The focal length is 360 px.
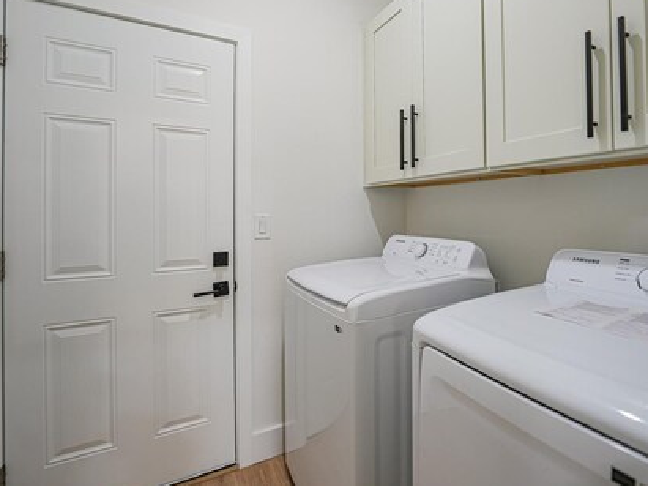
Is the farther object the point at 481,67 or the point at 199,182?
the point at 199,182

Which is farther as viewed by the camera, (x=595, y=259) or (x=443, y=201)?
(x=443, y=201)

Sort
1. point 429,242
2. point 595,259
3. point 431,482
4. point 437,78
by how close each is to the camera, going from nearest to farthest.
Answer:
point 431,482, point 595,259, point 437,78, point 429,242

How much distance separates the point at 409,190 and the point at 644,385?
5.73 ft

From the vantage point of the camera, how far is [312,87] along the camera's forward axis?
1.89m

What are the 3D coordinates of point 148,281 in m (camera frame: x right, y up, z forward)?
(-0.73, -0.15, 1.70)

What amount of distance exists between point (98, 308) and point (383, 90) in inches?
63.4

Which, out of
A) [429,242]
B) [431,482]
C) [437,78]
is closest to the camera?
[431,482]

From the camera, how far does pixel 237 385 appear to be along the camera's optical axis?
1863 millimetres

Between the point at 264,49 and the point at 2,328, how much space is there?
156cm

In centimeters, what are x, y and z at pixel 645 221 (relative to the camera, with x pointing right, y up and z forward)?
(105, 7, 101)

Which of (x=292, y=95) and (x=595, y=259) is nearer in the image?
(x=595, y=259)

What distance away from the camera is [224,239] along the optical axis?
179cm

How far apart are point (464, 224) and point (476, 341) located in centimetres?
112

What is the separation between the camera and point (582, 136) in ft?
2.92

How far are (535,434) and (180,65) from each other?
1842 millimetres

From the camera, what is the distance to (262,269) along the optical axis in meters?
1.87

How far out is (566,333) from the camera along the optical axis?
726 millimetres

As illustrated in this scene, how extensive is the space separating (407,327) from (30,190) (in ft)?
4.88

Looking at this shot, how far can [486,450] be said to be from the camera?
2.31 feet

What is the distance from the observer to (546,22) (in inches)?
37.4

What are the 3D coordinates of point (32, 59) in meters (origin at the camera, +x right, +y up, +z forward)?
(-1.08, 0.71, 1.48)

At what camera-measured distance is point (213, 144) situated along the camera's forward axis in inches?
68.1
